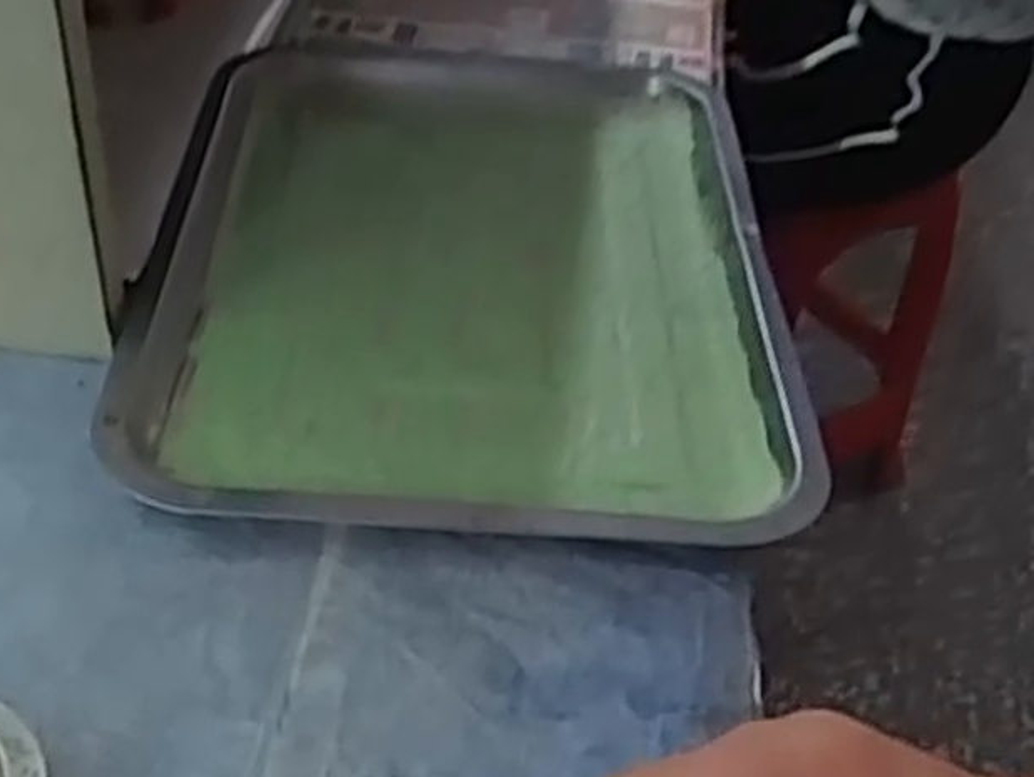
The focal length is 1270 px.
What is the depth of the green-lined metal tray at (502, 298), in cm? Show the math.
Endpoints: (92, 415), (828, 460)
Actual size ≈ 32.2 cm
Apparent size = √((828 - 92)² + (460 - 415)²) = 737 px
Depth = focal length × actual size / apparent size = 1270 × 32.2 / 737 = 55.5 cm
